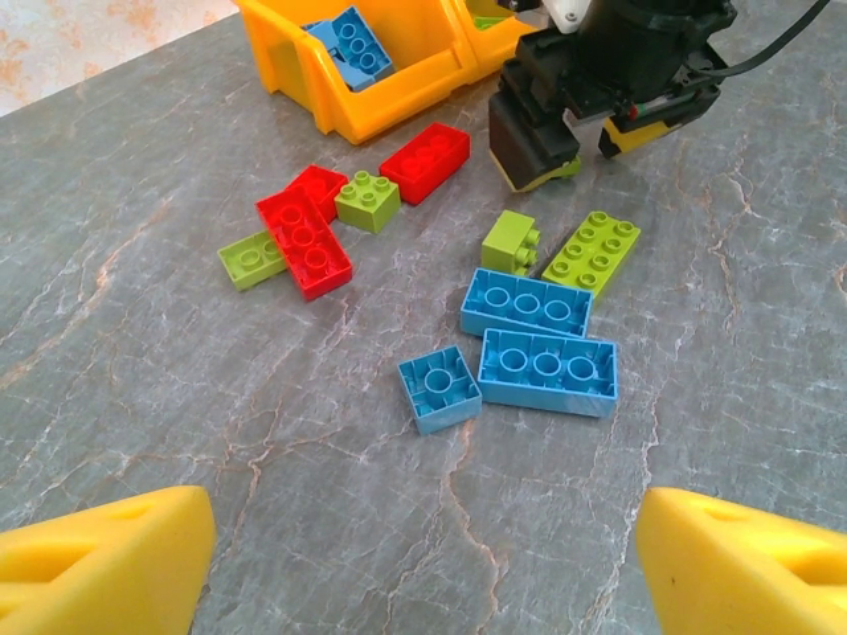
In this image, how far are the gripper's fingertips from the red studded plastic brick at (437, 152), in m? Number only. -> 0.307
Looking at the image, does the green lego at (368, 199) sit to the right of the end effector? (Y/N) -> N
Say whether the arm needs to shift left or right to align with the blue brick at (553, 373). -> right
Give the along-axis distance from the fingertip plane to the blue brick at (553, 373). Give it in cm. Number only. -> 14.1
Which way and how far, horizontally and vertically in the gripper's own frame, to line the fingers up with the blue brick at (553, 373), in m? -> 0.061 right, 0.058 down
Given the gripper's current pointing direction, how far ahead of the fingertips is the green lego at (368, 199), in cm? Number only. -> 26.8
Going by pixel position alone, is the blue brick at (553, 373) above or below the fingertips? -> above
